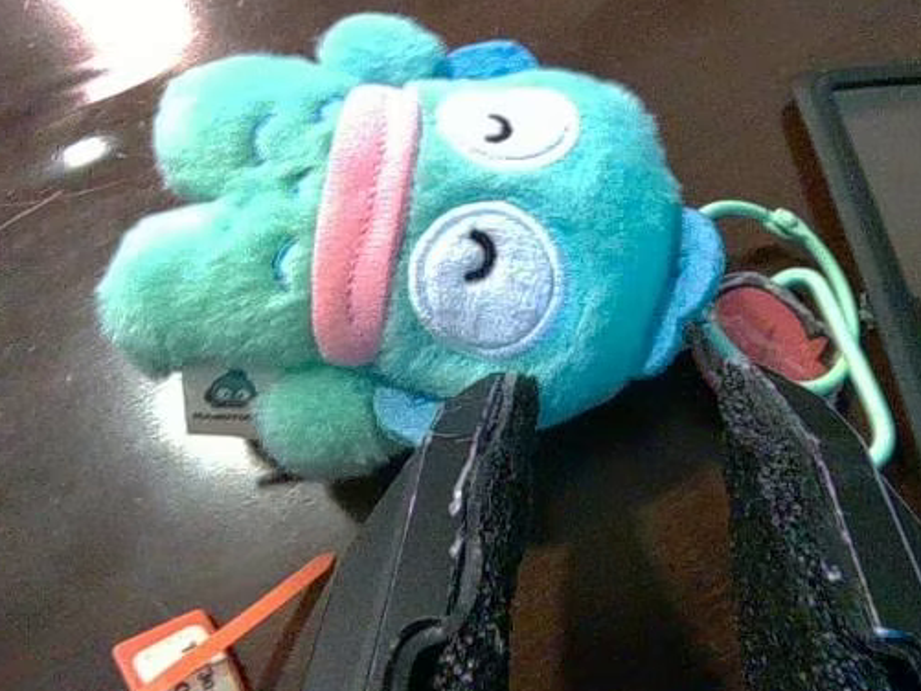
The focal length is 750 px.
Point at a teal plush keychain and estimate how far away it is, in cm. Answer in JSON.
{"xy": [416, 243], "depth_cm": 11.1}
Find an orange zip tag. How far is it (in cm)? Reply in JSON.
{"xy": [195, 682], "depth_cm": 11.4}
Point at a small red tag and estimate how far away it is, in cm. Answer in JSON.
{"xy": [769, 331], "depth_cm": 14.7}
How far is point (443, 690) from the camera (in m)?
0.06
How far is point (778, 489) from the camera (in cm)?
8.3
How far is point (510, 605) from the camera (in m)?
0.09
